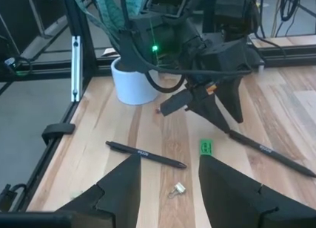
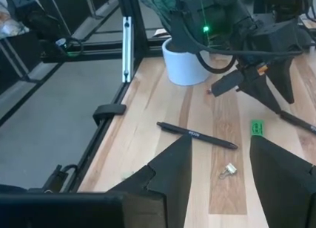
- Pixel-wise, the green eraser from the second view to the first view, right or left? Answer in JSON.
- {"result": "left"}
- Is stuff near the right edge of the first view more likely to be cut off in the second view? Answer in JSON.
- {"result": "yes"}
